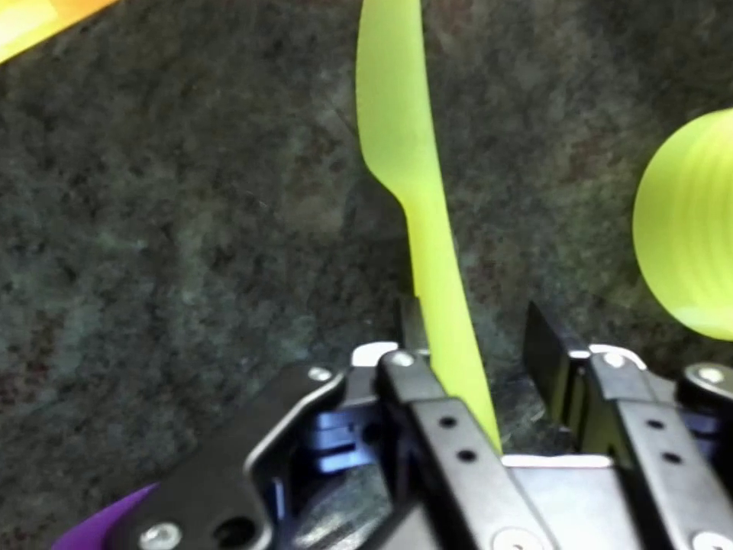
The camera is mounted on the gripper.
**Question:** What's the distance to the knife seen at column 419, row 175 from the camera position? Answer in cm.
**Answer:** The depth is 17.0cm.

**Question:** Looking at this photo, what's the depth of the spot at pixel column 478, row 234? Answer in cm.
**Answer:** Roughly 17.5cm from the viewpoint.

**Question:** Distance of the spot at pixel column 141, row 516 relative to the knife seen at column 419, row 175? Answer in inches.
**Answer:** It's about 4.7in.

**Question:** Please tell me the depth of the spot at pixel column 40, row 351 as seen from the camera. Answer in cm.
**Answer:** I'd estimate 16.2cm.

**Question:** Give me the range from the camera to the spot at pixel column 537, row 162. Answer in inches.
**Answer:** 6.9in or so.

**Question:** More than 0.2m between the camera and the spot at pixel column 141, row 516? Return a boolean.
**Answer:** false

